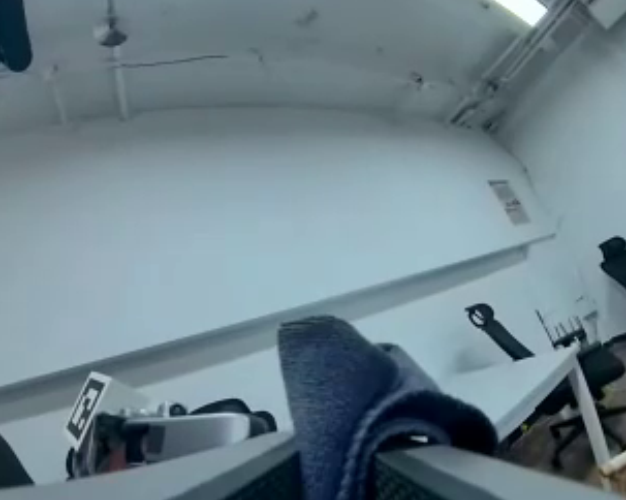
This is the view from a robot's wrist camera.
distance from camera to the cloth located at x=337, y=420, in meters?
0.08 m
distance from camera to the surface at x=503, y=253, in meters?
2.62 m
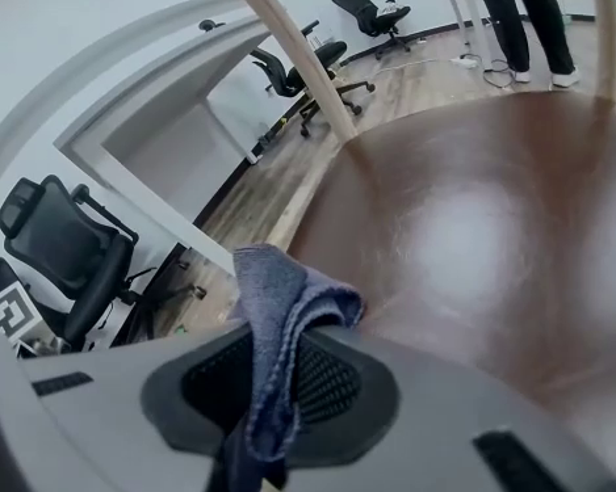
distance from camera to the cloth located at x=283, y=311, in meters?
0.09 m
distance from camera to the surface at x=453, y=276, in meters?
0.10 m
